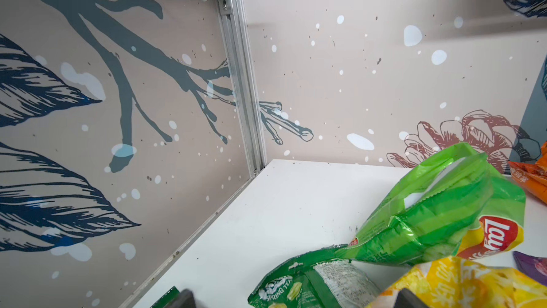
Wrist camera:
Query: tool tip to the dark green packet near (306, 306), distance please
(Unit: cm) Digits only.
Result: 10
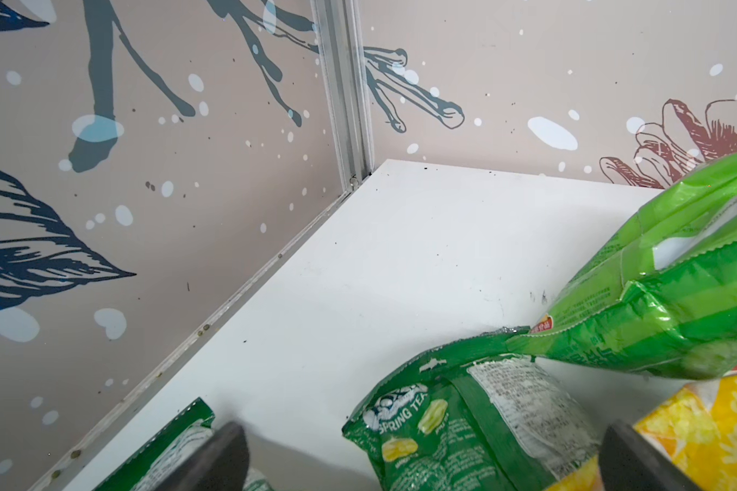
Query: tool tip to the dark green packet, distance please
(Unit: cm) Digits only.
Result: 8
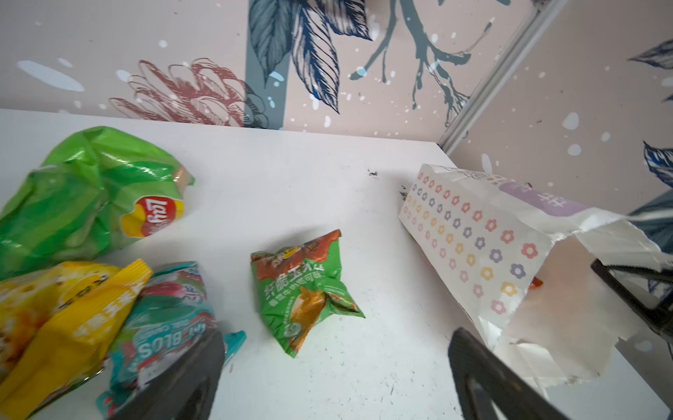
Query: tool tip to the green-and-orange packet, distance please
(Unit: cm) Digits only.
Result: 19
